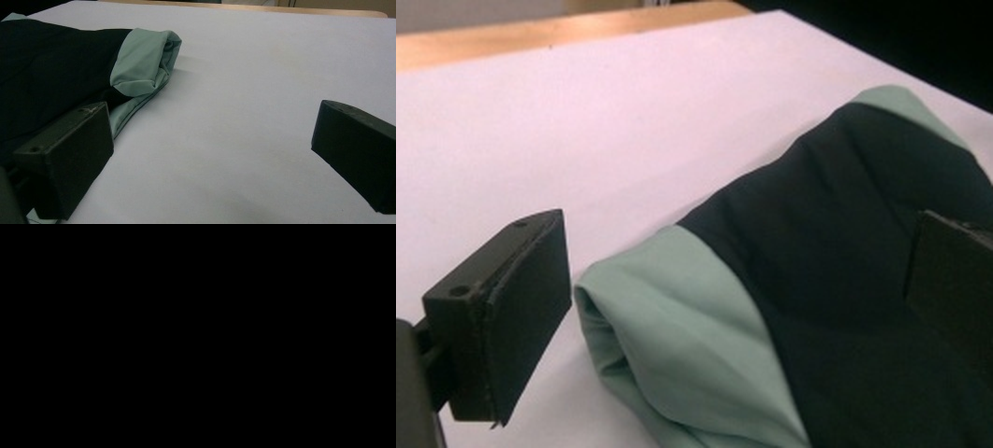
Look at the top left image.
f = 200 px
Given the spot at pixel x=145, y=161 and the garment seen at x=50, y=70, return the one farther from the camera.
The garment seen at x=50, y=70 is further away.
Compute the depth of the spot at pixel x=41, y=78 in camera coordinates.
Depth: 21.0 cm.
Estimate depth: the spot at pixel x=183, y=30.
36.9 cm from the camera.
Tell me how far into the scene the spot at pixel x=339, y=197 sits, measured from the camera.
12.8 cm, roughly.
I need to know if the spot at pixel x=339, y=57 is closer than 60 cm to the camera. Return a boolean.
True
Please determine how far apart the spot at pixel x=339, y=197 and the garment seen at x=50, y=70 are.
Around 28.0 cm, point to point.
